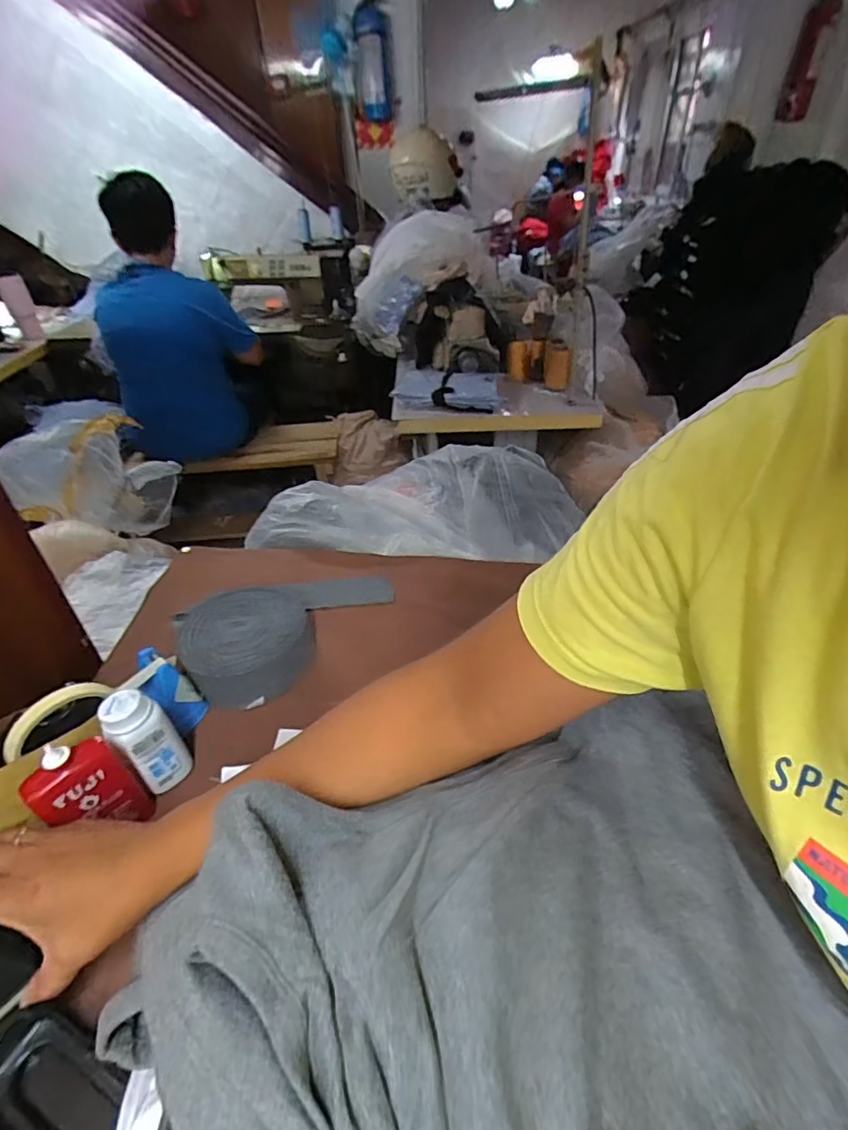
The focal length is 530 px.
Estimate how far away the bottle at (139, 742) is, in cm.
44.5
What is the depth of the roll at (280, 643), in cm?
60.0
